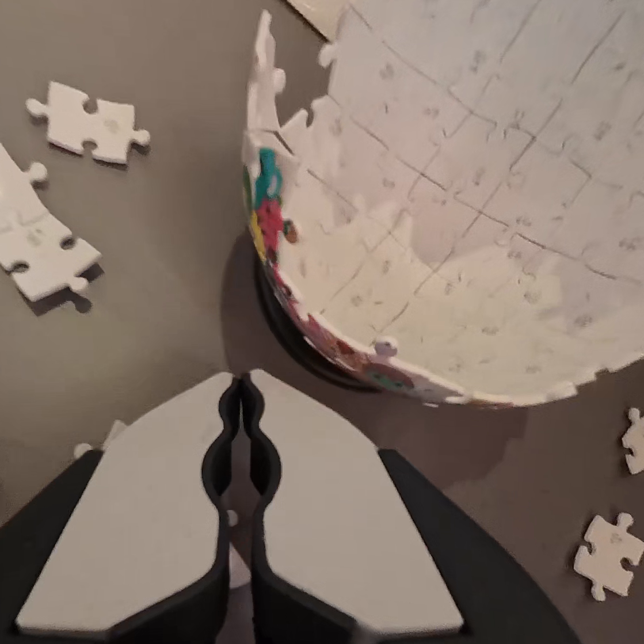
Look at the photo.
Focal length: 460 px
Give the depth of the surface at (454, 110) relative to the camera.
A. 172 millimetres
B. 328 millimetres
A. 172 millimetres

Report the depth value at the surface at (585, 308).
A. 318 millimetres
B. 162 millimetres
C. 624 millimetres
B. 162 millimetres

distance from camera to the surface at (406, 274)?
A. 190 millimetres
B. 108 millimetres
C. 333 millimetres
A. 190 millimetres

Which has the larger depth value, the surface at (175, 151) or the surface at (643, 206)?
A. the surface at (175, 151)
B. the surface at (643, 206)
A. the surface at (175, 151)

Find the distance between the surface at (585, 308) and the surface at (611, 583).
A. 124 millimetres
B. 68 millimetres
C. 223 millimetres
A. 124 millimetres

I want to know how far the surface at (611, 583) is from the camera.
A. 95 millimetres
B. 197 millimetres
B. 197 millimetres

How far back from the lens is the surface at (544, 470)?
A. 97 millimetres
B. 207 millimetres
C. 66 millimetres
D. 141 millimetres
B. 207 millimetres

